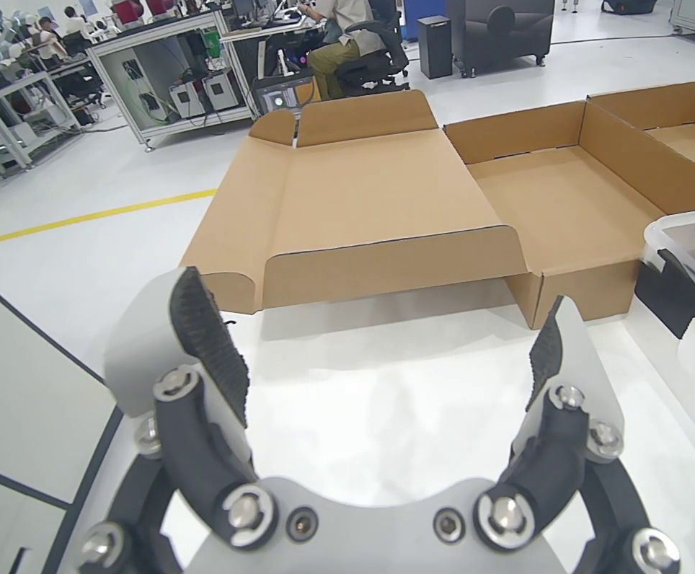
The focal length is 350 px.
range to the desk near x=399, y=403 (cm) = 27.3
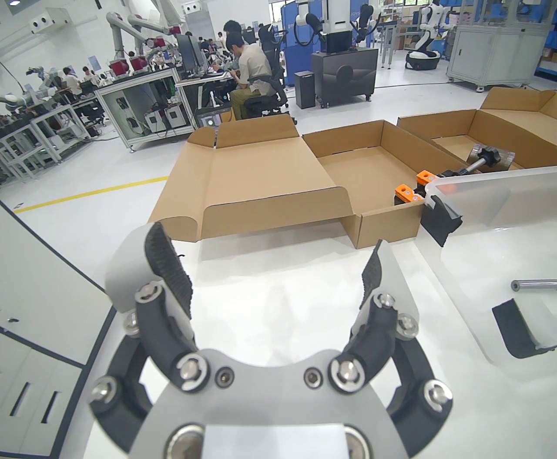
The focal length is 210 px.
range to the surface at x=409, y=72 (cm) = 393.8
